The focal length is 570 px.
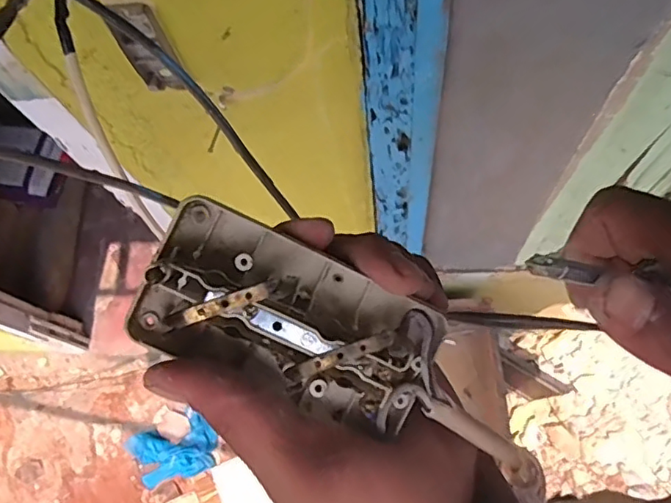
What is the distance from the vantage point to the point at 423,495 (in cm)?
20.2

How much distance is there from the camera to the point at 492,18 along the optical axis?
623 millimetres

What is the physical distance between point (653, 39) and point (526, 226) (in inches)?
22.10

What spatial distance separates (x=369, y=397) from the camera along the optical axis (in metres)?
0.204

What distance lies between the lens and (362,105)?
0.721 metres

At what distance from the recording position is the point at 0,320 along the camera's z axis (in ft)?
5.850

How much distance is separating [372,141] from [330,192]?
0.150 m

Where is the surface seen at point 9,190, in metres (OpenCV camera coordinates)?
(-1.267, -0.238, 2.232)

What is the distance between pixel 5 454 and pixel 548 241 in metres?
2.133

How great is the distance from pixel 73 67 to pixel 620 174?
0.796m

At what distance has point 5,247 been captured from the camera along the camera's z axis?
2317 millimetres

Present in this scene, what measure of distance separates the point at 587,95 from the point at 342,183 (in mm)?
365

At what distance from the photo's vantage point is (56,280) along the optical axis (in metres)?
2.505

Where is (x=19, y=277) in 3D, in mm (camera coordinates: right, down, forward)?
(-1332, 110, 2418)

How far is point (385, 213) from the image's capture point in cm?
104.8

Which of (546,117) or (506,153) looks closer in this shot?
(546,117)

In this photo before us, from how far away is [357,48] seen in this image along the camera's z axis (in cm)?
62.3

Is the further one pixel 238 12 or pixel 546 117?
pixel 546 117

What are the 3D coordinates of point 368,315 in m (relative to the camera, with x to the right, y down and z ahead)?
(0.012, 0.024, 0.213)

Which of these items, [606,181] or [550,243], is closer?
[606,181]

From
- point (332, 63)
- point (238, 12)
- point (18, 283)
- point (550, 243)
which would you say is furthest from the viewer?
point (18, 283)

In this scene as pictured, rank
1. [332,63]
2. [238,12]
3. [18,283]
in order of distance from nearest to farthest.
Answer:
[238,12] < [332,63] < [18,283]

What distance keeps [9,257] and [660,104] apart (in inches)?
94.11
